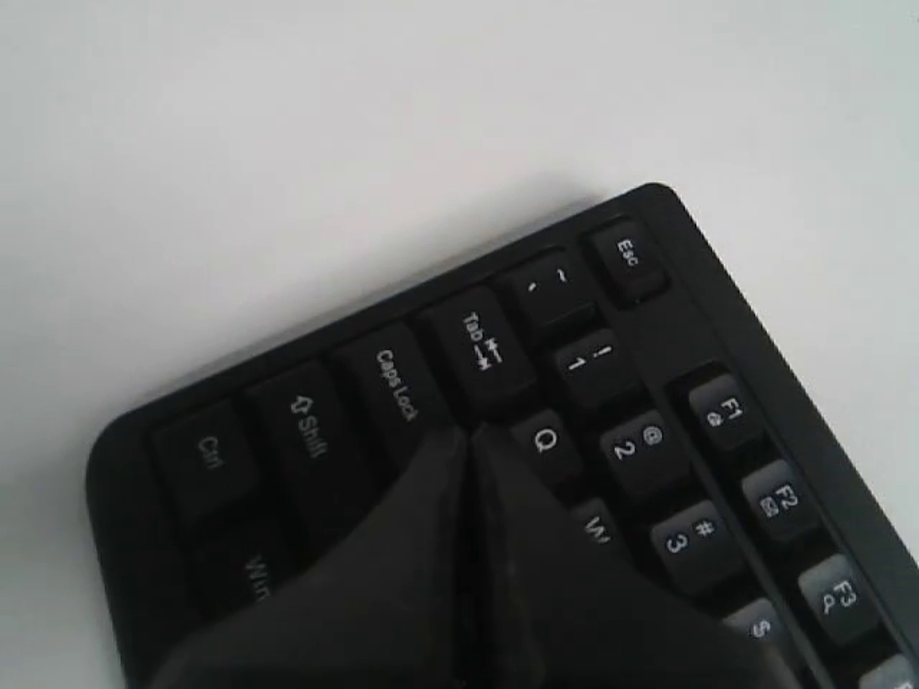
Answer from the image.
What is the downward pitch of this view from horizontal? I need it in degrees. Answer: ~73°
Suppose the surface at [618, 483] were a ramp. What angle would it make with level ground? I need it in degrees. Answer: ~11°
